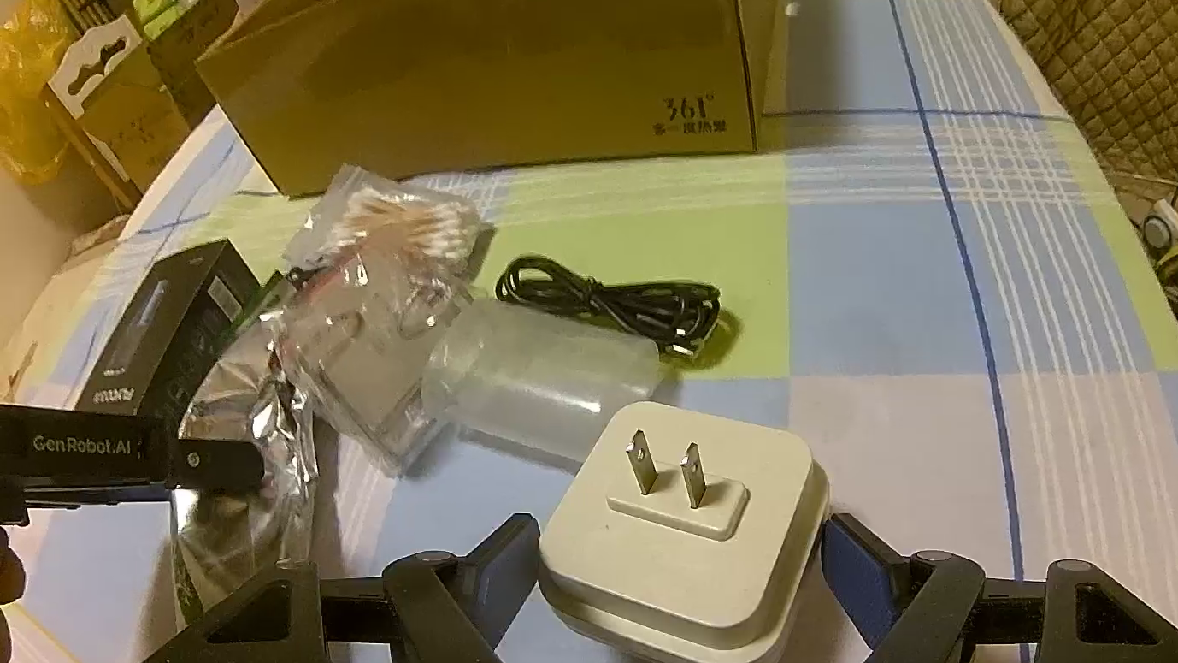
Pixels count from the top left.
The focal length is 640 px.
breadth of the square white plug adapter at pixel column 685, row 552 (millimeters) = 53
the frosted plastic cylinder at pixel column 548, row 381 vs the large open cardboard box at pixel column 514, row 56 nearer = frosted plastic cylinder
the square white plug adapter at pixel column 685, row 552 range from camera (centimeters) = 12
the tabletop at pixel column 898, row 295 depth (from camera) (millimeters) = 242
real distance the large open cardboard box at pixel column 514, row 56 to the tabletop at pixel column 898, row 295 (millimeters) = 208
